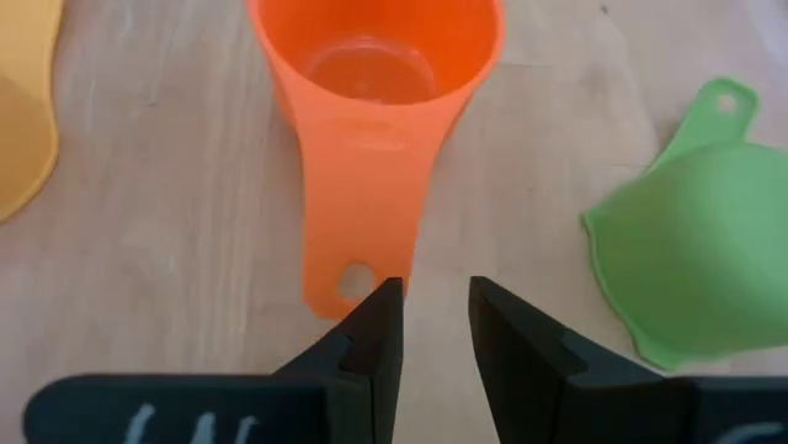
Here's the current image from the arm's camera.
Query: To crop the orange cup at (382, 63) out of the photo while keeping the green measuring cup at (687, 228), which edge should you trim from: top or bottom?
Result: top
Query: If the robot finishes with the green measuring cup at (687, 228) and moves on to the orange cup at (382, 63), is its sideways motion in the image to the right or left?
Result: left
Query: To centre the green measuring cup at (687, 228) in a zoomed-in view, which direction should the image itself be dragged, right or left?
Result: left
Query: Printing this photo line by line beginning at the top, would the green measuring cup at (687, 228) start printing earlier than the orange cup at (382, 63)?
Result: no
